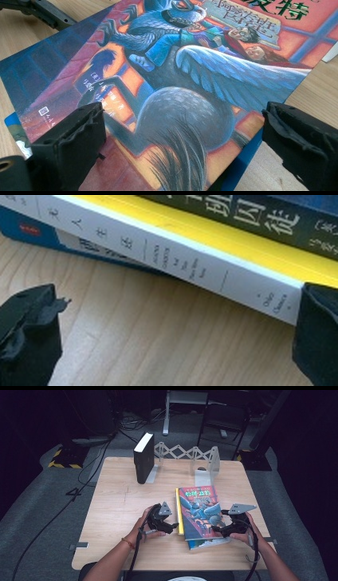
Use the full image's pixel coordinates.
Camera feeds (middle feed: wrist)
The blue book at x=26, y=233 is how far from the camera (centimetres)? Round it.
16 cm
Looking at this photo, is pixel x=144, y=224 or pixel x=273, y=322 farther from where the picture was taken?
pixel x=273, y=322
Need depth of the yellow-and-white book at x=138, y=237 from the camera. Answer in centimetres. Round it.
11 cm
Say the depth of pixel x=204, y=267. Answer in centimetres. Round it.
11 cm
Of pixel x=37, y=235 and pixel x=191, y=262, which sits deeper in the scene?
pixel x=37, y=235
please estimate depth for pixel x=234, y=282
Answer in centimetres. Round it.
11 cm
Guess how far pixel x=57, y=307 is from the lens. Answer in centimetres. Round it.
10 cm
